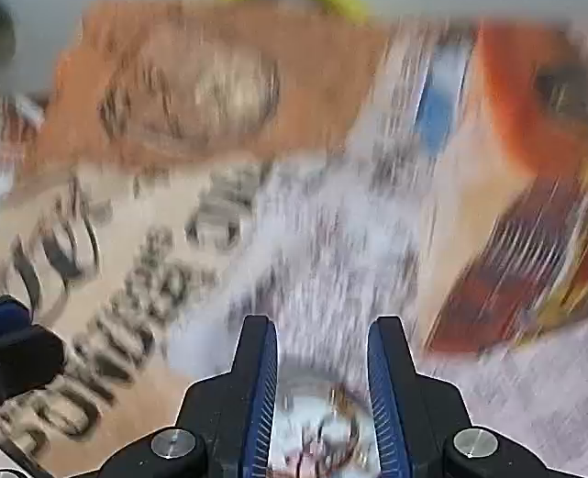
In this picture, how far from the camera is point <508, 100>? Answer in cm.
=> 59.2cm or so.
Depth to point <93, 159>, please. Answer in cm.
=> Close to 58.2cm.
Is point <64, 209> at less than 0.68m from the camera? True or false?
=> True.
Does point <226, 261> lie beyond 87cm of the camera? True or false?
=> False.
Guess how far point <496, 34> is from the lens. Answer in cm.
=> It's about 67.8cm away.
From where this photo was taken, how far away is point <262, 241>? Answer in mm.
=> Close to 386mm.
